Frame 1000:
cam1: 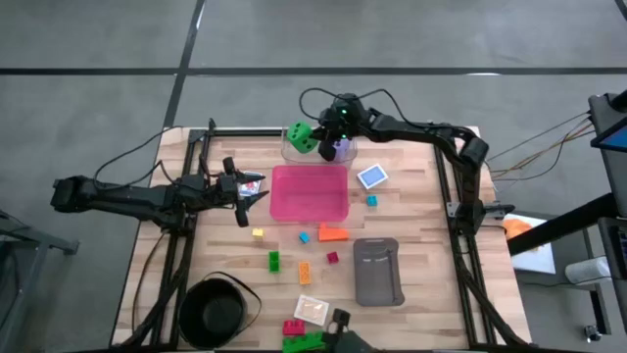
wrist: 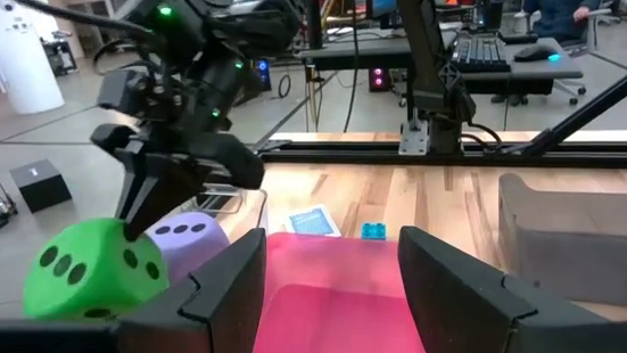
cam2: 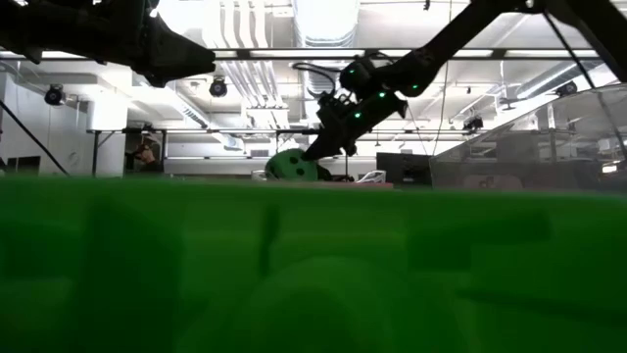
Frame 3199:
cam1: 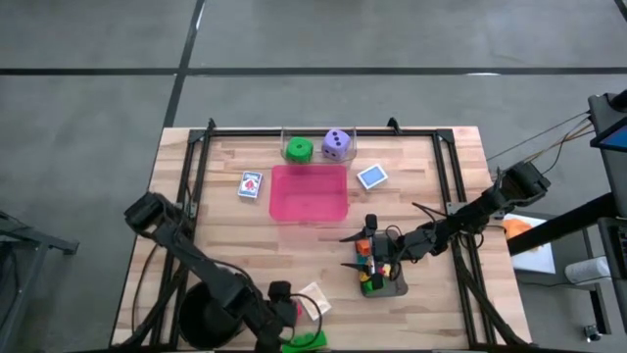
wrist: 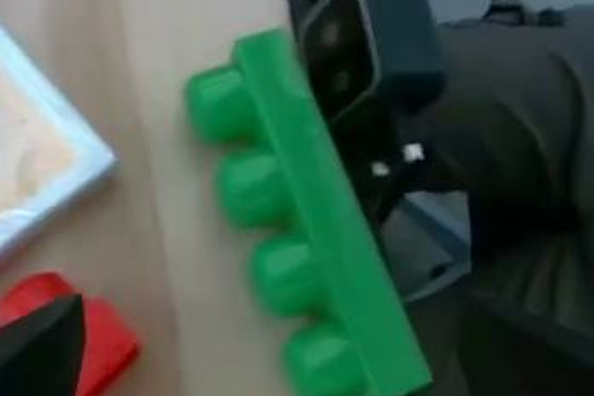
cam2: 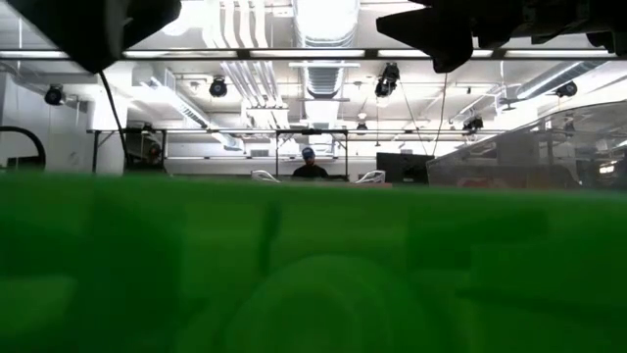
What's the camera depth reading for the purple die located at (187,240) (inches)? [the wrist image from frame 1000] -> 15.8
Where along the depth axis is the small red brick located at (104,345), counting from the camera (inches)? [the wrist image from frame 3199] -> 6.5
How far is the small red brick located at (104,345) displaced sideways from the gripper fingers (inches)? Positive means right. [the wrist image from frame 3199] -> -1.8
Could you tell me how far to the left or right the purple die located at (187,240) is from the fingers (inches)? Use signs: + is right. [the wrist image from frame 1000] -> -5.4
